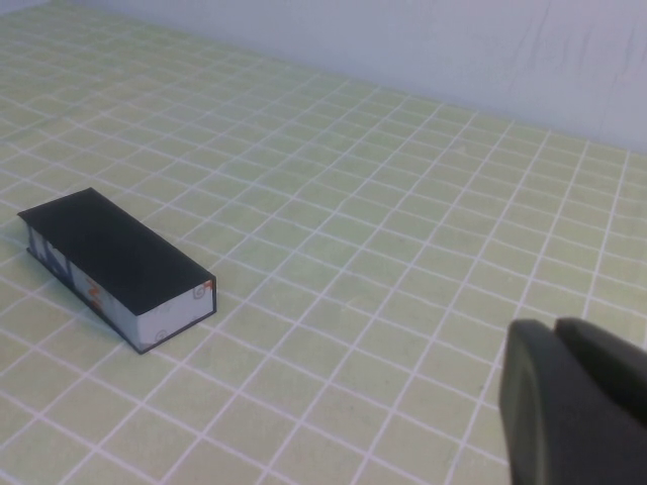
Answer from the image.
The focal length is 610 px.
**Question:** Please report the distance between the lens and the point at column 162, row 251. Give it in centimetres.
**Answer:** Depth: 45.8 centimetres.

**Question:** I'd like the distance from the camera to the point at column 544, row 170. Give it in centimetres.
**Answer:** It's about 70.7 centimetres away.

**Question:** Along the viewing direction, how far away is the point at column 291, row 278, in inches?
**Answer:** It's about 20.2 inches away.

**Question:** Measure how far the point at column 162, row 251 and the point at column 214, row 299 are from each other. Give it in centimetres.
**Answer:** They're about 5.3 centimetres apart.

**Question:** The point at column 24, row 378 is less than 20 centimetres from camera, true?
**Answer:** No

